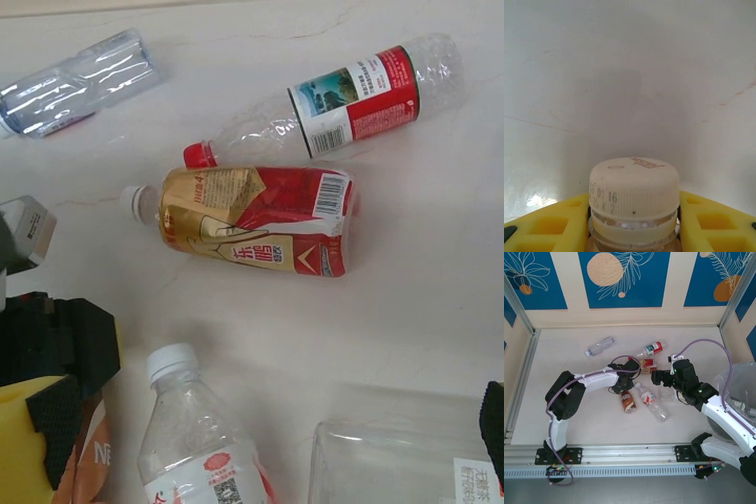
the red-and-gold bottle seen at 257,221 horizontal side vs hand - left
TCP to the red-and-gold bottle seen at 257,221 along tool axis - 187mm
